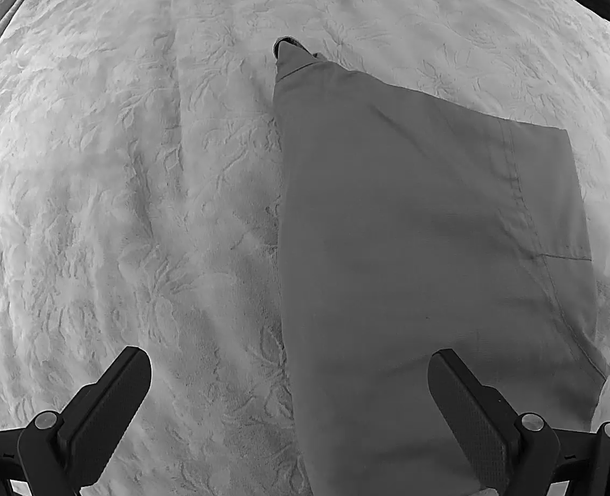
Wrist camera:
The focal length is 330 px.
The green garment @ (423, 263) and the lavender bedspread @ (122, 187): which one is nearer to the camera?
the green garment

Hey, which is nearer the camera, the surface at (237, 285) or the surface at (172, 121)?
the surface at (237, 285)

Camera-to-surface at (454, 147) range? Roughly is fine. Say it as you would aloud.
twenty-one centimetres

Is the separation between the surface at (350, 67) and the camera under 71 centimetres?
yep

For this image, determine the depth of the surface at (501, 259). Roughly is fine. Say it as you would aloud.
nineteen centimetres

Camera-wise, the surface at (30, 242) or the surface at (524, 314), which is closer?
the surface at (524, 314)

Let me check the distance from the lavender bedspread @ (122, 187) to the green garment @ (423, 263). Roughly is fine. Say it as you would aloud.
twenty-six centimetres

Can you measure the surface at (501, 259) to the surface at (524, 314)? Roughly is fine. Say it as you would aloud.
four centimetres

